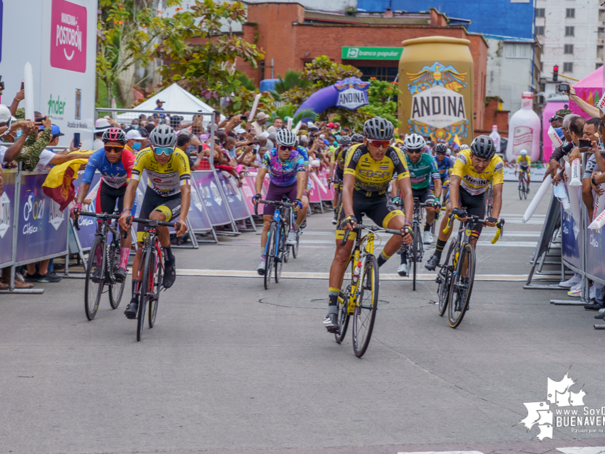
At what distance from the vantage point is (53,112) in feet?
43.8

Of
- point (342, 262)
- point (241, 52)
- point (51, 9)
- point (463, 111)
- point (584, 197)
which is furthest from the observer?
point (463, 111)

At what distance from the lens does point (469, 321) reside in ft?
29.9

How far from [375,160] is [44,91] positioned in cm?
701

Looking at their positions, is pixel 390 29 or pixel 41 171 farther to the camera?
pixel 390 29

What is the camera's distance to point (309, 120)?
3303 centimetres

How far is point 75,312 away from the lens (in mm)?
9290

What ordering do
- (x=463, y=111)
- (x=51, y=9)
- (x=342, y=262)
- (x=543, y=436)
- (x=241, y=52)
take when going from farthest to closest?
(x=463, y=111) > (x=241, y=52) > (x=51, y=9) > (x=342, y=262) > (x=543, y=436)

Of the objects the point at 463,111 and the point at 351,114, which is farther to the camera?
the point at 463,111

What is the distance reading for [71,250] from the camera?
478 inches

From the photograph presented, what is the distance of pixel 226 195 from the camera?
18.3 m

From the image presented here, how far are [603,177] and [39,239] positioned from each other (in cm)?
716

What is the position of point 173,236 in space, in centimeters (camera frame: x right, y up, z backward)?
(-252, -19, -1627)

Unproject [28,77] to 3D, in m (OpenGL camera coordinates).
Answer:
(-2.99, 1.64, -9.10)

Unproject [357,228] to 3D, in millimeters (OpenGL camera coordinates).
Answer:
(492, -12, -7393)

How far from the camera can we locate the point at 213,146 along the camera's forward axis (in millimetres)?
17634

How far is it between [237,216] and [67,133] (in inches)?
215

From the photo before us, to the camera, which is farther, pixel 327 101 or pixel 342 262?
pixel 327 101

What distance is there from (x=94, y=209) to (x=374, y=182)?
5.85 meters

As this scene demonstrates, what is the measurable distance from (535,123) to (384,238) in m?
53.5

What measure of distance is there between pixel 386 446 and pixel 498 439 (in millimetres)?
702

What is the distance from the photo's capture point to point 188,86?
29.8m

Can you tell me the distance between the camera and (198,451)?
187 inches
